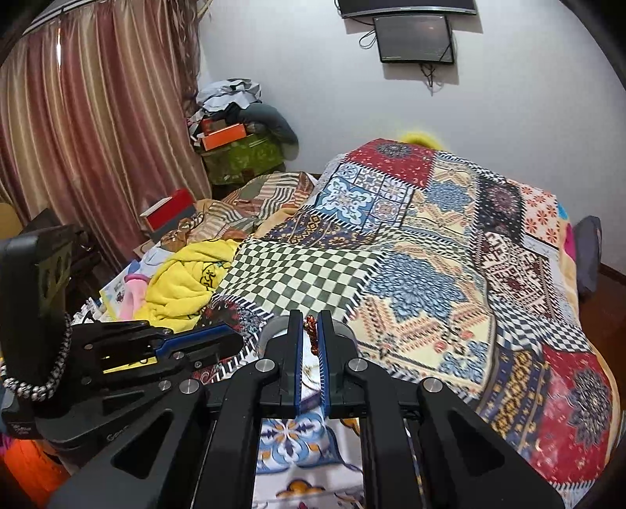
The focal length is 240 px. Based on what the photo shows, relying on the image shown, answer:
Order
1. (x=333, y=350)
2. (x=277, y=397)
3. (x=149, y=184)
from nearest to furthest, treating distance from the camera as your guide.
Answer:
(x=277, y=397)
(x=333, y=350)
(x=149, y=184)

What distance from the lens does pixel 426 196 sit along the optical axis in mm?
540

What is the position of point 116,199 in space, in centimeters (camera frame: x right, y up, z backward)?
(-128.8, 40.6, -124.4)

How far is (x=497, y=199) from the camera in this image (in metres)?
0.454

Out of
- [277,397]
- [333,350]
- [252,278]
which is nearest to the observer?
[277,397]

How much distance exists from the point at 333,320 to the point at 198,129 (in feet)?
6.181

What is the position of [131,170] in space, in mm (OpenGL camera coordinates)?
(-1243, 631, -1311)

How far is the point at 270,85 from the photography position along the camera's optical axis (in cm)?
138.7

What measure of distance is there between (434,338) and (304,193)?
2.890ft

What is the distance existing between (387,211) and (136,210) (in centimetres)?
167.1

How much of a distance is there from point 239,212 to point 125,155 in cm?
118.1

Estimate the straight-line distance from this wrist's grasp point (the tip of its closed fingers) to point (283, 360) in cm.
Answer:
4.8

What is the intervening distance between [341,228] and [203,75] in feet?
6.925

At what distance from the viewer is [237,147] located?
54.84 inches

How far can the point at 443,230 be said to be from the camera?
47.3 cm

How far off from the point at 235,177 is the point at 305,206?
1.134m

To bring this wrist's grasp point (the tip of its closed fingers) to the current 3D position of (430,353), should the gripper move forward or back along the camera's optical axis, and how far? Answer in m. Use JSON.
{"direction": "forward", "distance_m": 0.077}

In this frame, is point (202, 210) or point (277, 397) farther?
point (202, 210)

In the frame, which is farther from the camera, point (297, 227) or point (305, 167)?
point (305, 167)

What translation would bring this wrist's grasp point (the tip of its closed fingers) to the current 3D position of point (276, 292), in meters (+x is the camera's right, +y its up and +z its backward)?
(-0.040, -0.007, -0.186)

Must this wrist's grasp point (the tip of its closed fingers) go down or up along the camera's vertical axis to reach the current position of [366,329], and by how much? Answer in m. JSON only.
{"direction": "down", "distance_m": 0.041}

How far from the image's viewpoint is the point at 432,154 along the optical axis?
0.601m

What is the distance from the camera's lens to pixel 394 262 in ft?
1.008

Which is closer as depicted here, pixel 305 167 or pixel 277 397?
pixel 277 397

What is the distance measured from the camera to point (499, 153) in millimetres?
883

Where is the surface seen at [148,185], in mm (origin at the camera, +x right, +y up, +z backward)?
(-1153, 539, -1453)

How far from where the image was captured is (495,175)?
1.737ft
